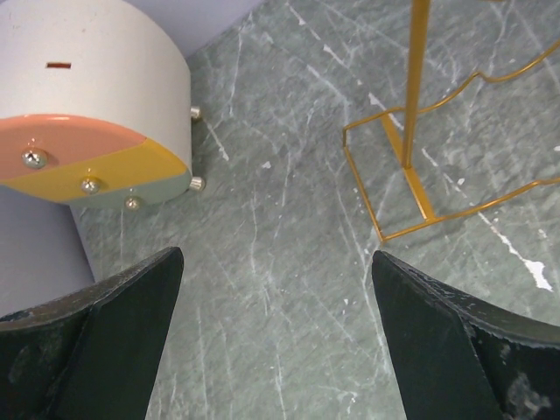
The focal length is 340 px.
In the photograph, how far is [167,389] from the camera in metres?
0.464

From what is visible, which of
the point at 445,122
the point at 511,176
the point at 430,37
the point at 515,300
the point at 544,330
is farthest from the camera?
the point at 430,37

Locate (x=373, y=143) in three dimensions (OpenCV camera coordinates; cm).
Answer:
(12.9, -9.5, 46.8)

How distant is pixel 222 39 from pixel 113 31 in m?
0.268

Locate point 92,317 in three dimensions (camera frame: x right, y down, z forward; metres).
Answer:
(-0.044, 0.025, 0.080)

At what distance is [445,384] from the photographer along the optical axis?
0.271ft

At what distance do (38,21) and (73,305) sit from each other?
39.1 cm

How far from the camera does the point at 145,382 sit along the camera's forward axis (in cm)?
11.1

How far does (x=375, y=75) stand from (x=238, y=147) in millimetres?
228

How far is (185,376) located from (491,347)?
47.2 centimetres

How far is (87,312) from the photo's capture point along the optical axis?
0.080 m

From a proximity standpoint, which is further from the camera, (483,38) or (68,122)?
(483,38)

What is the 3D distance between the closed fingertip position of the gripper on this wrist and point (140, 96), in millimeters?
299

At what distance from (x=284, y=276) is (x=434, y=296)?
37.0 centimetres

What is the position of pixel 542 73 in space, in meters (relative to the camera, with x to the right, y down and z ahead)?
(0.330, -0.175, 0.426)

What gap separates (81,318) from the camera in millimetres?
76

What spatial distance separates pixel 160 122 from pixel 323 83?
257mm

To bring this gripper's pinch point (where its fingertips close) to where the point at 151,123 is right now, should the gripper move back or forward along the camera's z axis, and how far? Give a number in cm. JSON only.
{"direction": "forward", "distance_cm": 21.9}

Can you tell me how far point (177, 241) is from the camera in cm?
51.9

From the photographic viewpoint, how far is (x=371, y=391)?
1.285ft

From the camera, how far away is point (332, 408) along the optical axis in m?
0.399

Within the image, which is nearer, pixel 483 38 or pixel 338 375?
pixel 338 375

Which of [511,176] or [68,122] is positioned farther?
[511,176]

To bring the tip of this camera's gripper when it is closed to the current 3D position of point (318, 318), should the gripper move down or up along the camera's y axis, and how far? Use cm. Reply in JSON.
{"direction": "down", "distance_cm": 11.4}

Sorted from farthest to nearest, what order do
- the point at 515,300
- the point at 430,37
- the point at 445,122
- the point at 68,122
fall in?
the point at 430,37
the point at 445,122
the point at 515,300
the point at 68,122

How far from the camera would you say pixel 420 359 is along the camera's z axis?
0.097 metres

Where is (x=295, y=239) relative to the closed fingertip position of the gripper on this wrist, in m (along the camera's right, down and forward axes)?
(0.021, 0.018, 0.316)
